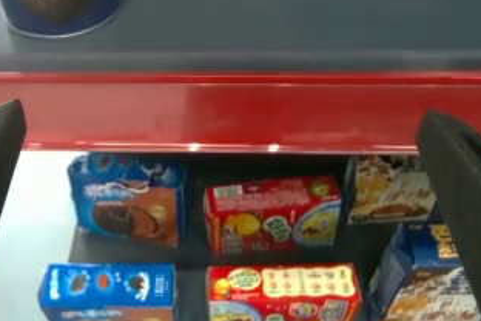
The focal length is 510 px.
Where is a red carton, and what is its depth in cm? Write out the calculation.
Location: (295, 298)
Opposite edges: (208, 300), (359, 300)
Span in the image = 359 − 208 = 151 px
True span ≈ 14.7 cm
Depth = focal length × true span / span in the image = 510 × 14.7 / 151 = 49.6 cm
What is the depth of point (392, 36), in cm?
24.0
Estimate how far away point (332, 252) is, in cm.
59.2
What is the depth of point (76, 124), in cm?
25.6
